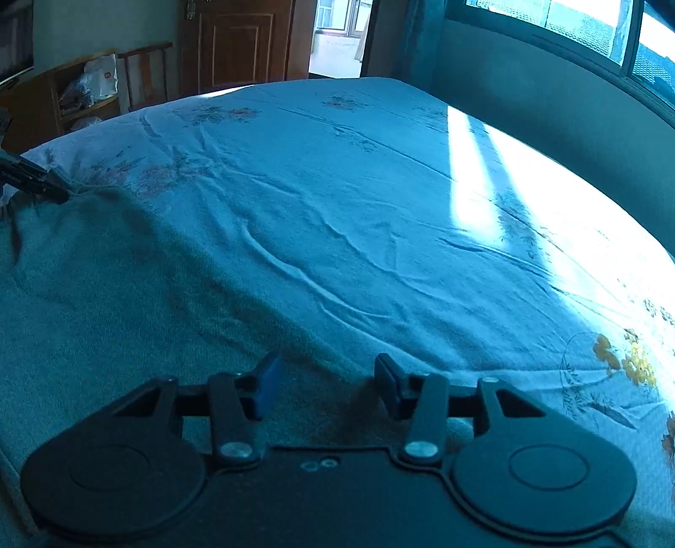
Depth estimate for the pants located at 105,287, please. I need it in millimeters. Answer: 188 mm
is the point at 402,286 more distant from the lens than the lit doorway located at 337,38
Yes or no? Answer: no
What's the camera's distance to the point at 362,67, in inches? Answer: 56.9 in
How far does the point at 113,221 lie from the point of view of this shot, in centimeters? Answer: 24.0 cm
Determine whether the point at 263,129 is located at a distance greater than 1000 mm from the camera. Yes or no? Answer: no
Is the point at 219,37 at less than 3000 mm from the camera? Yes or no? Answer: yes
